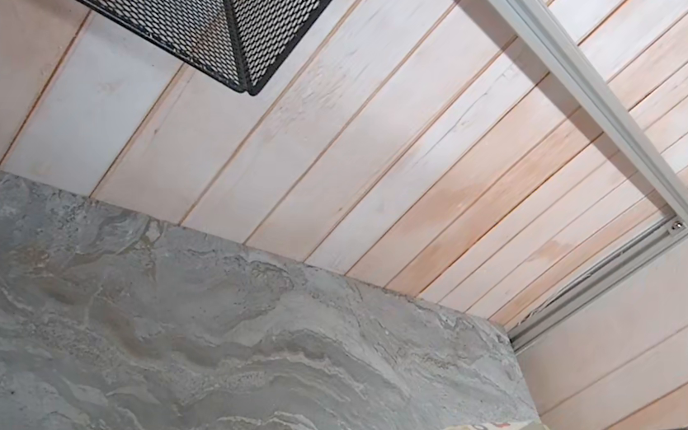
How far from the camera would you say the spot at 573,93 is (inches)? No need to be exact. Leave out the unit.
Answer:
21
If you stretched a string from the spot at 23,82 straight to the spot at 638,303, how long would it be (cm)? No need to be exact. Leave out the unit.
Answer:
80
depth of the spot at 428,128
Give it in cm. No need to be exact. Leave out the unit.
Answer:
58
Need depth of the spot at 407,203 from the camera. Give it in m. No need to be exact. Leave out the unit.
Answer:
0.65
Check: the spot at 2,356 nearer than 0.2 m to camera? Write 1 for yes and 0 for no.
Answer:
0
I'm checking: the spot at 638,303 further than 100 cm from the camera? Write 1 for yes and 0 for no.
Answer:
0
